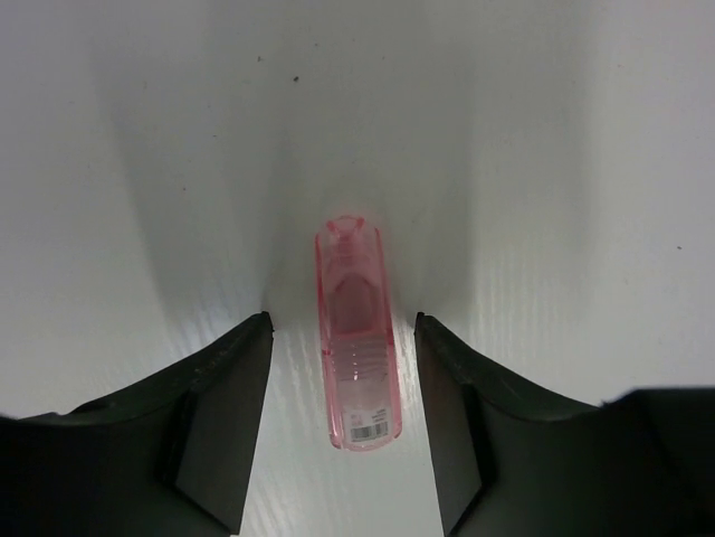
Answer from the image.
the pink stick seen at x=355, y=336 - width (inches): 1
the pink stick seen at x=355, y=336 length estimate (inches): 3
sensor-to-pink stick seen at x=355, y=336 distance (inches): 6
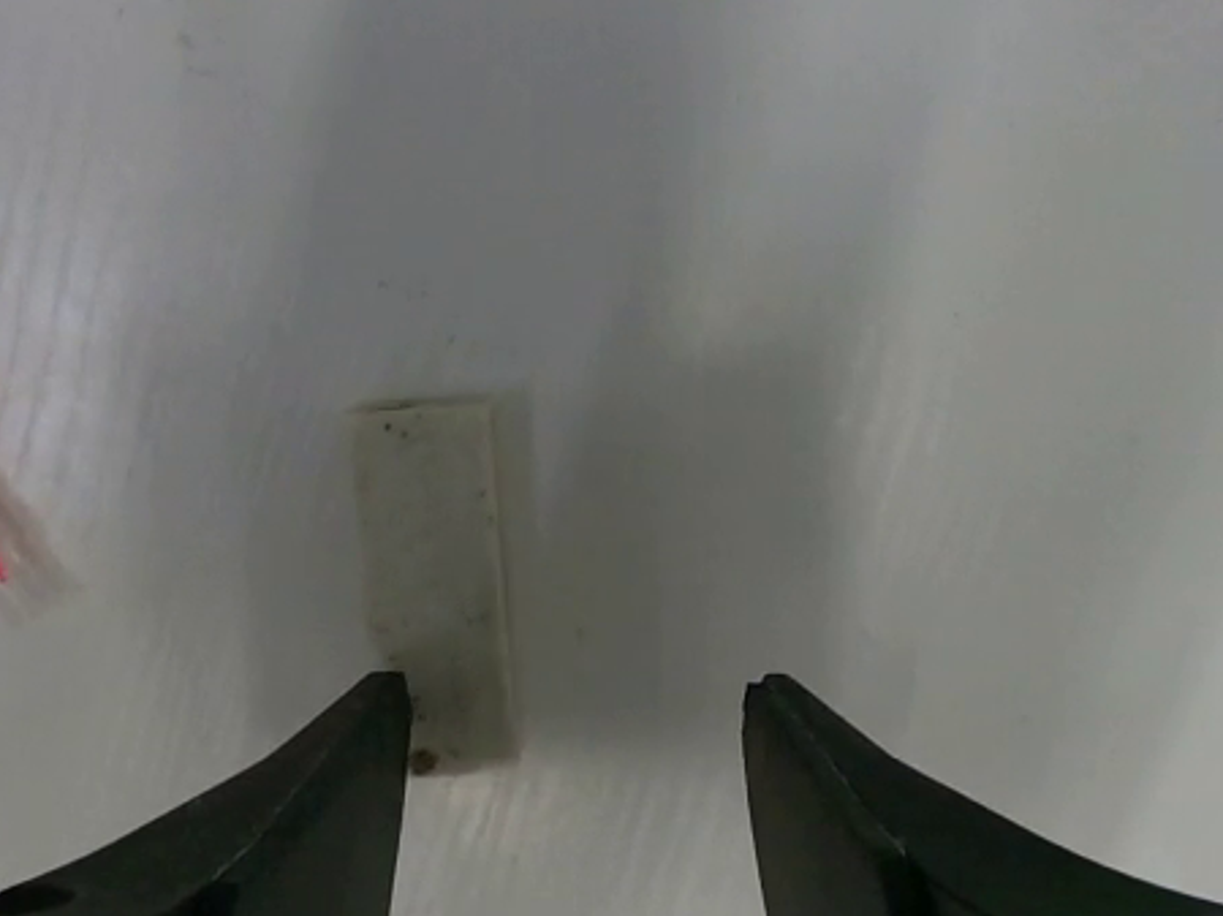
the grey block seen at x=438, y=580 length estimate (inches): 2
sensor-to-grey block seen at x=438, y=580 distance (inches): 6
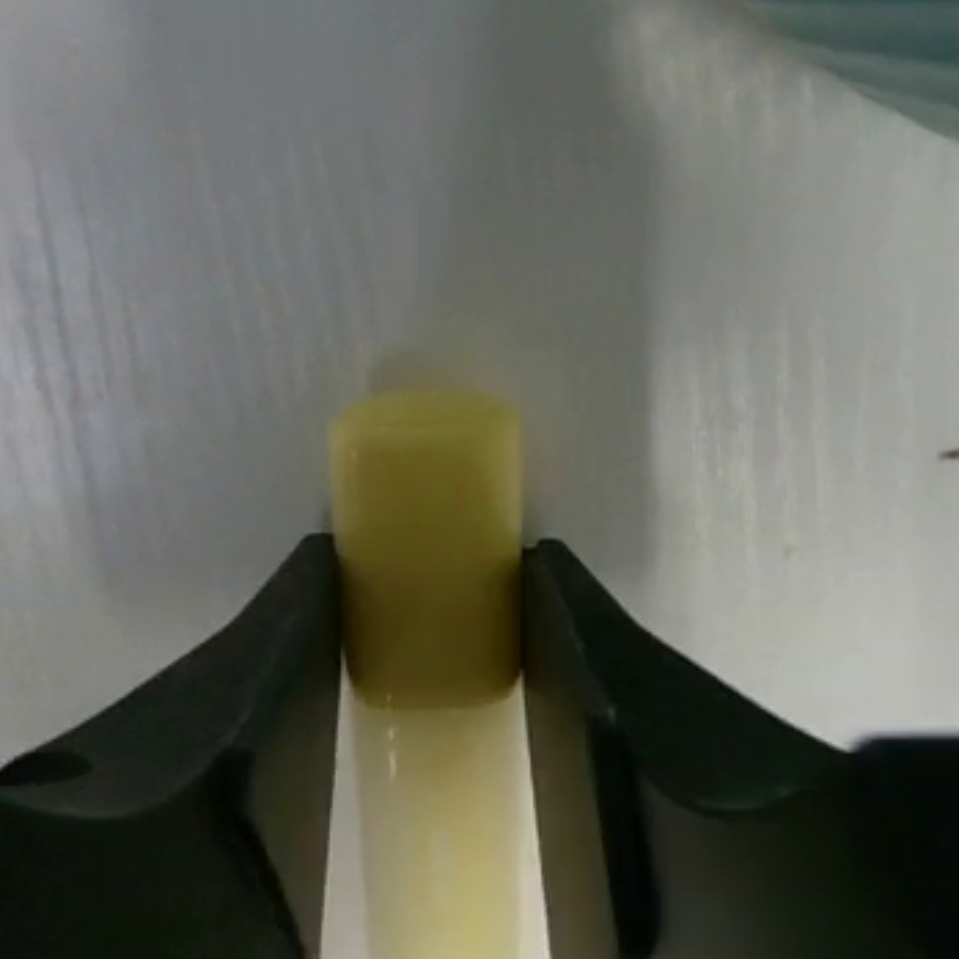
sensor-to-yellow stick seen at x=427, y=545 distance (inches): 5
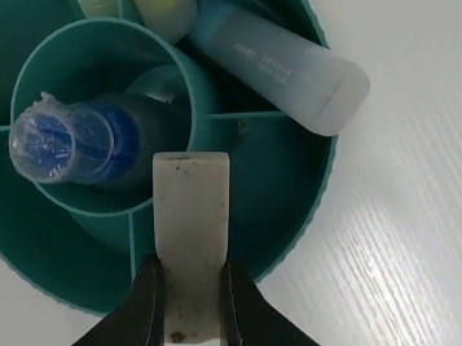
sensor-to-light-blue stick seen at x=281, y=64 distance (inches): 6
